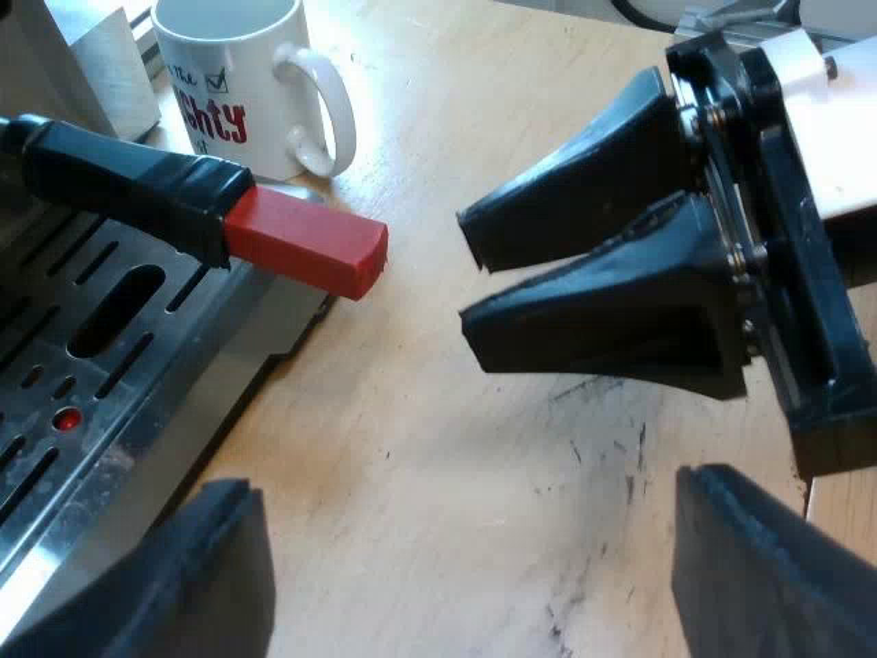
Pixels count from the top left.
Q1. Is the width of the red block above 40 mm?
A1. No.

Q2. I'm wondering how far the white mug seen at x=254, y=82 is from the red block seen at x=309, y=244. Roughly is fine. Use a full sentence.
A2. distance from the red block to the white mug is roughly 240 mm

